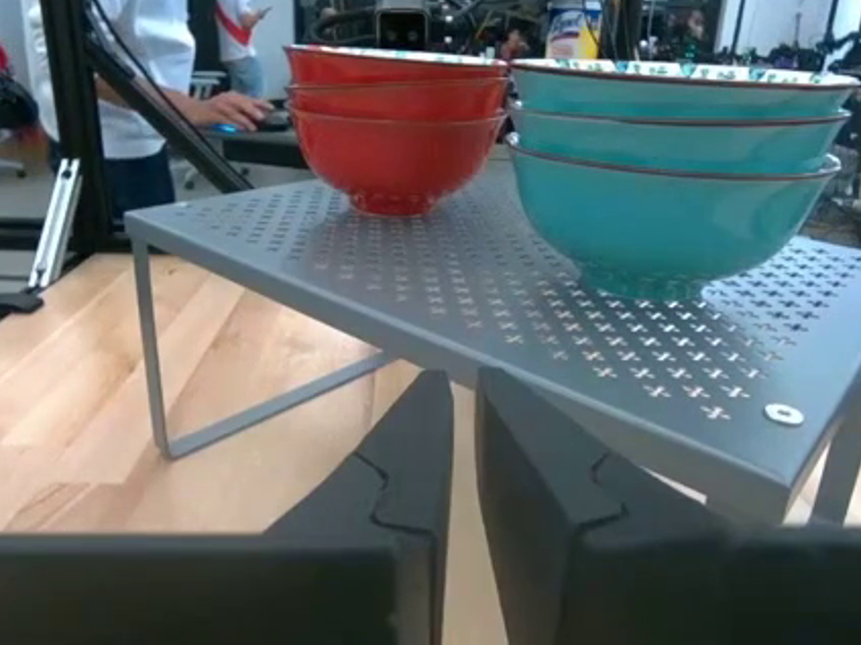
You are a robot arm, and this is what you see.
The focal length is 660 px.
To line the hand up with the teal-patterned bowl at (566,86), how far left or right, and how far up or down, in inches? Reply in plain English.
Correction is 1.6 inches right and 1.6 inches up.
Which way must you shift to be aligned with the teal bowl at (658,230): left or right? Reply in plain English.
From what I can see, right.
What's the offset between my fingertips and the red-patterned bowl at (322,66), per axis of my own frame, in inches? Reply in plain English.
Move 1.8 inches left, 1.7 inches up and 8.7 inches forward.
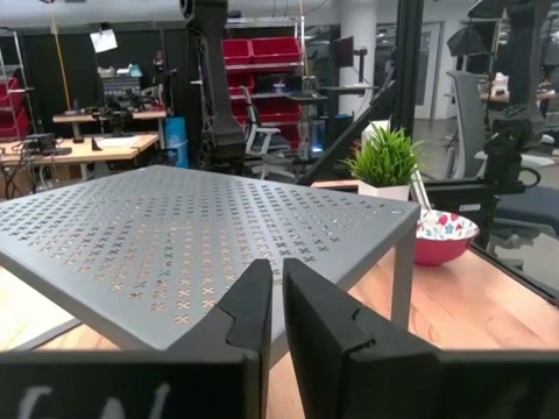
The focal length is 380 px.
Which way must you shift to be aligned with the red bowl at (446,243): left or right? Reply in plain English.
From what I can see, right.
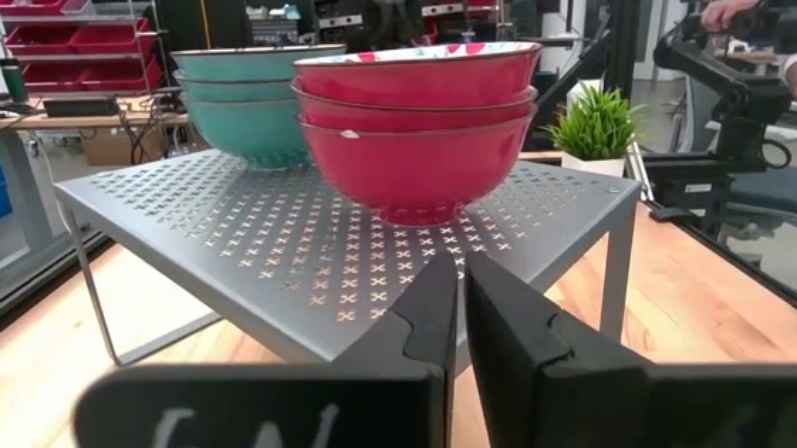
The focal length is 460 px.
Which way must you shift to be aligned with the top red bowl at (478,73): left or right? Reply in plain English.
From what I can see, right.
